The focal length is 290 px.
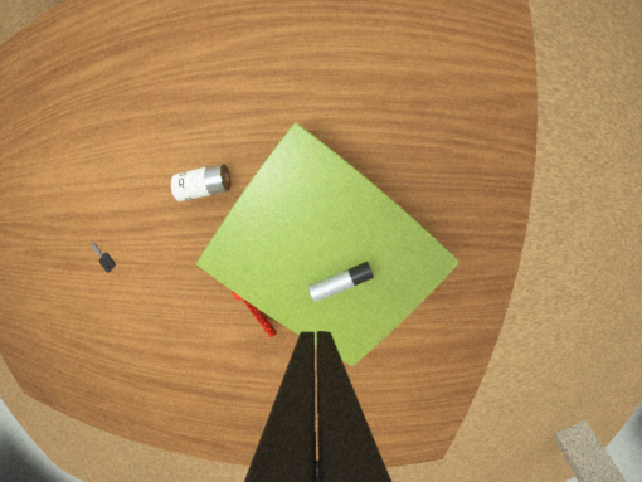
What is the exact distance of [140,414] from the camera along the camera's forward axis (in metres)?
0.388

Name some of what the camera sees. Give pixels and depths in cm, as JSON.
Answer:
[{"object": "battery", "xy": [341, 281], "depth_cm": 22.1}, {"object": "key", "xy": [105, 259], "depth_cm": 28.6}, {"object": "bolt", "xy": [259, 317], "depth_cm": 29.3}, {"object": "box", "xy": [320, 239], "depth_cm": 22.4}]

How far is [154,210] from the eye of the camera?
0.270 metres

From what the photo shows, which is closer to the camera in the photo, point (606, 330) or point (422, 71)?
point (422, 71)

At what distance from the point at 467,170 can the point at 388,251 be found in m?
0.120

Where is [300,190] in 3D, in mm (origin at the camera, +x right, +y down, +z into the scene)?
(-15, -37, 212)

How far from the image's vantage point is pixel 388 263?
0.230 m

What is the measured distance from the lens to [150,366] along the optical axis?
0.343 meters

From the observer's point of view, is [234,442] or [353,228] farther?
[234,442]

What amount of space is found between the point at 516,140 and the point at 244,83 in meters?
0.270

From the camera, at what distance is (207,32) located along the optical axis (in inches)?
8.38

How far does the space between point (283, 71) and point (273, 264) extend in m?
0.168

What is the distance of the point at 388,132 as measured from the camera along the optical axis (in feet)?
0.805

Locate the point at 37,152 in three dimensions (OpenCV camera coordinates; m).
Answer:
(-0.369, -0.114, 0.243)

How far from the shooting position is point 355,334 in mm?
253

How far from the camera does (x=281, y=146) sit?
0.202 meters

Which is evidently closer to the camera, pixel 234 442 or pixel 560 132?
pixel 234 442

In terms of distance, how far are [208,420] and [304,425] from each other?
430 millimetres
